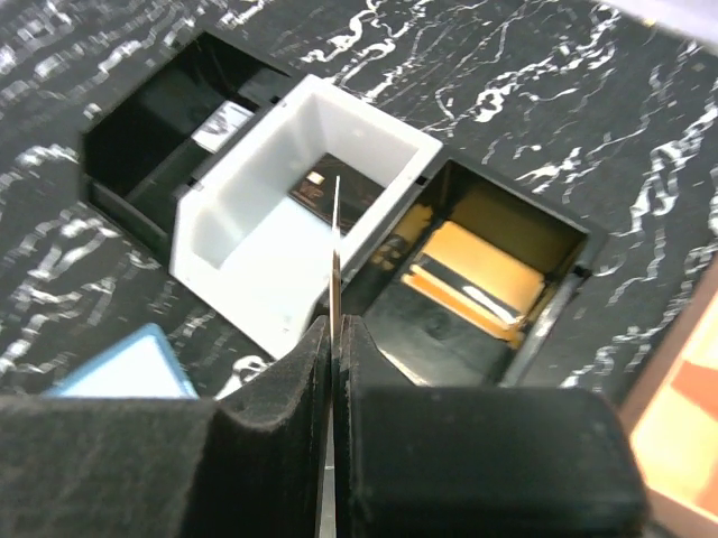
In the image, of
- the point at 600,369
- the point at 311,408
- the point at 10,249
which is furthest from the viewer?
the point at 10,249

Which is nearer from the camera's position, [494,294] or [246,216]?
[494,294]

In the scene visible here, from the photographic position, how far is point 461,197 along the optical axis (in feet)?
1.052

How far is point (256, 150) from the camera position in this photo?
318 mm

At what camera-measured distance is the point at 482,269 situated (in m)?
0.339

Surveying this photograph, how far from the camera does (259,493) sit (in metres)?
0.041

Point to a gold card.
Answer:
[471,269]

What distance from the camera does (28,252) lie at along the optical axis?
1.274 ft

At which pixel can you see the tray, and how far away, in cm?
[224,234], 34.4 cm

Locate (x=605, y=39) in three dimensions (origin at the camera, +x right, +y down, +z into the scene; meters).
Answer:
(0.242, -0.230, 0.429)

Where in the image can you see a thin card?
(336, 240)

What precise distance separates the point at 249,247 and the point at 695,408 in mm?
342

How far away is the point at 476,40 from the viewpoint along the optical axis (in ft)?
1.453

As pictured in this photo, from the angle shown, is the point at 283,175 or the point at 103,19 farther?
the point at 103,19

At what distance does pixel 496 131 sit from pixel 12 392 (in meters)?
0.454

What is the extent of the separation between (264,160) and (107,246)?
170 millimetres

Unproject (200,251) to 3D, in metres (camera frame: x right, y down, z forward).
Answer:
(-0.119, -0.016, 0.328)

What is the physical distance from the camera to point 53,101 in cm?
46.0

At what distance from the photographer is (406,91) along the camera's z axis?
42.4cm

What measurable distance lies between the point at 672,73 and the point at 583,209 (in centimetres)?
17.8
